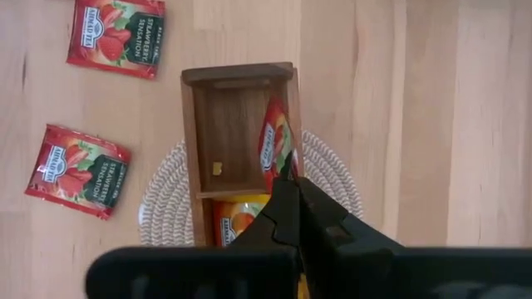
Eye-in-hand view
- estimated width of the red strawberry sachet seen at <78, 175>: 7 centimeters
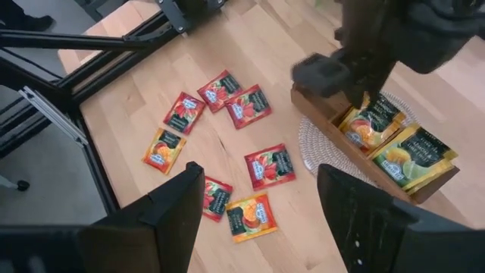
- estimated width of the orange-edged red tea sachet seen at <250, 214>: 7 centimeters
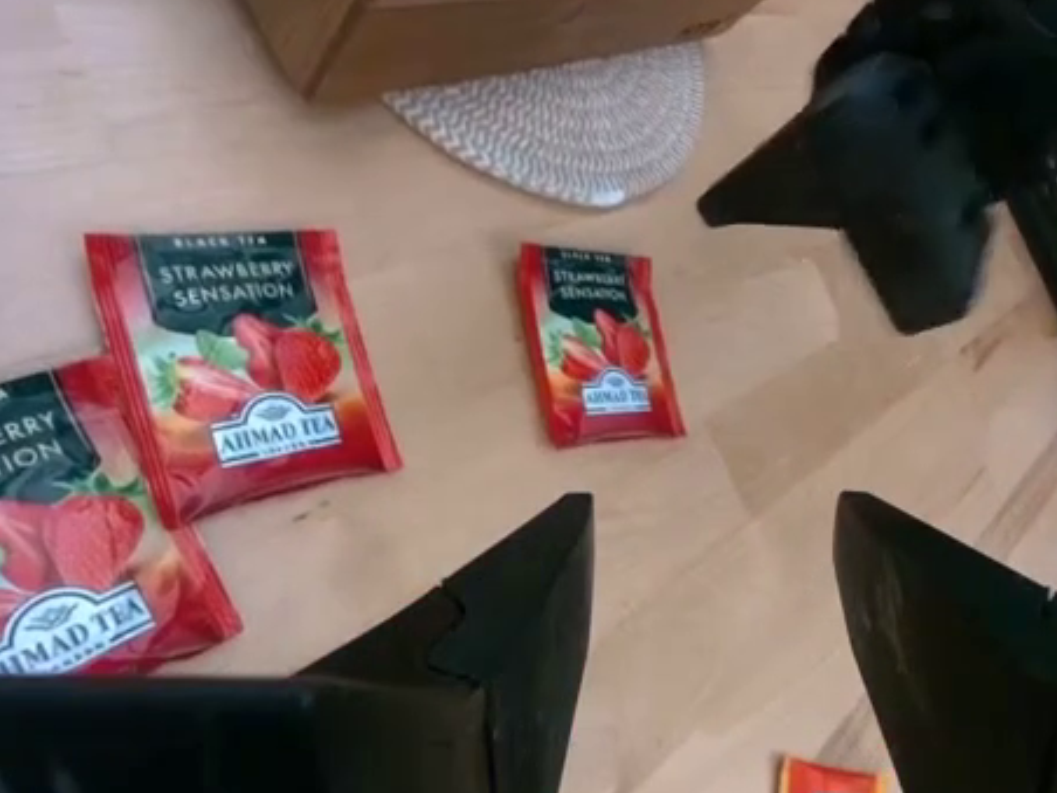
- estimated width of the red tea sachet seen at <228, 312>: 6 centimeters
